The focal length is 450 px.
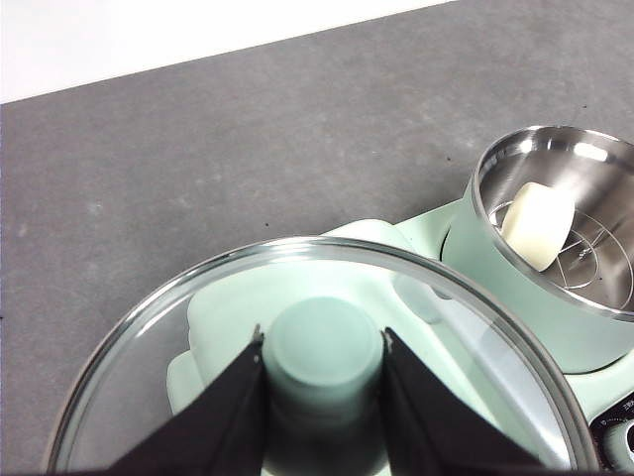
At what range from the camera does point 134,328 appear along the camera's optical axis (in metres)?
0.159

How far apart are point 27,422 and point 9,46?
0.383 m

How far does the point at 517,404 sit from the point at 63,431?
0.486 feet

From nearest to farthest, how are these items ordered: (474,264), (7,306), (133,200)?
(474,264), (7,306), (133,200)

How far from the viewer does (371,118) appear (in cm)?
54.0

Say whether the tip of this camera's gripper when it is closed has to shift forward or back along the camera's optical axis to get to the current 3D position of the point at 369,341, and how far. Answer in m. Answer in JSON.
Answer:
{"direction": "back", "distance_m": 0.018}

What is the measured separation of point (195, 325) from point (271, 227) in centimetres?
26.3

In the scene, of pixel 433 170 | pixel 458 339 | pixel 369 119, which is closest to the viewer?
pixel 458 339

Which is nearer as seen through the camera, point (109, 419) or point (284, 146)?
point (109, 419)

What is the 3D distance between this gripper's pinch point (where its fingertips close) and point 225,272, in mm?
70

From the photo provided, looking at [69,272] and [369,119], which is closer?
[69,272]

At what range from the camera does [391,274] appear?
0.186 m

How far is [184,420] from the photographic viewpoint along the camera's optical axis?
0.079 m

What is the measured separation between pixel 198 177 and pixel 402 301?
334 mm

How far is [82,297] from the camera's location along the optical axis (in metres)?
0.378

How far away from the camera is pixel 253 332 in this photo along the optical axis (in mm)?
170

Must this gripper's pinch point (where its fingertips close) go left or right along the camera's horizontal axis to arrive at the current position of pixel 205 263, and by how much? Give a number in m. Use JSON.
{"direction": "left", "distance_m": 0.048}

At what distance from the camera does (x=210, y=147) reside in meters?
0.494

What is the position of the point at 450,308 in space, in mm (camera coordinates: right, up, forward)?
(50, -28, 181)

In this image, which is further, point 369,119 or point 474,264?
point 369,119

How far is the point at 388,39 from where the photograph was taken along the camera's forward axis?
0.645m

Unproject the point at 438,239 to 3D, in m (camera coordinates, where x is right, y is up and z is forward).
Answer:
(0.092, -0.001, 0.365)

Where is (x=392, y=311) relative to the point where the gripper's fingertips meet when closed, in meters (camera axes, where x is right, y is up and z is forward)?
(0.028, -0.001, 0.067)

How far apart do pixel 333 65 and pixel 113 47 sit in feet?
0.876

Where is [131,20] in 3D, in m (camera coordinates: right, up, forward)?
(-0.218, 0.247, 0.511)

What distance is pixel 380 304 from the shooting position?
0.623 ft

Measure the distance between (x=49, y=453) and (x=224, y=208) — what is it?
1.077 ft
